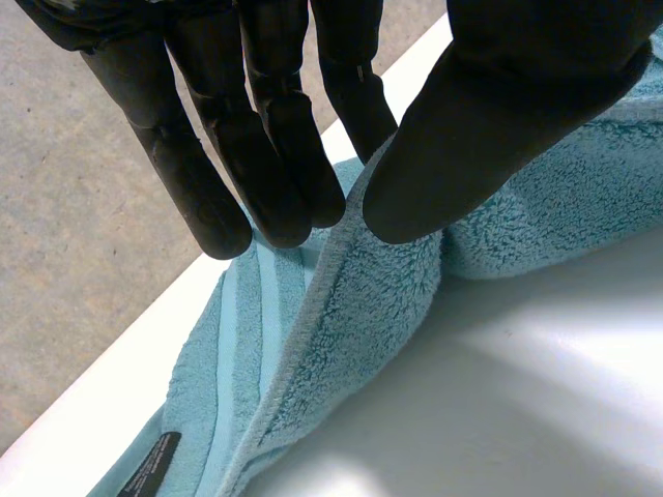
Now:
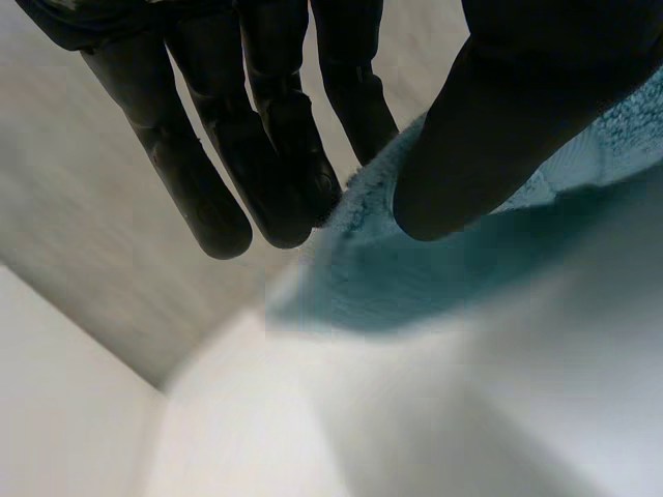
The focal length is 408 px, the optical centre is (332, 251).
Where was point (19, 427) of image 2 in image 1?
out of view
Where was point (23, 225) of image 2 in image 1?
out of view
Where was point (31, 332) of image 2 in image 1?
out of view
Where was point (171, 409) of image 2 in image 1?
out of view
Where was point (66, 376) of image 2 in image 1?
out of view
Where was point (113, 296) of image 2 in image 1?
out of view
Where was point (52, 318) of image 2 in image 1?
out of view
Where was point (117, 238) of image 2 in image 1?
out of view
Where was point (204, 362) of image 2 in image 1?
[36, 446]
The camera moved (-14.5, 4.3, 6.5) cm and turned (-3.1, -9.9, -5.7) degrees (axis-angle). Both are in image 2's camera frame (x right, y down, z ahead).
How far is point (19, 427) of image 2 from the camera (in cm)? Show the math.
In image 1: out of view, so can't triangulate
Depth by eye ≈ 39.3 cm
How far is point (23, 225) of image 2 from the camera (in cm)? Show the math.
In image 1: out of view, so can't triangulate
Depth by eye ≈ 54.0 cm
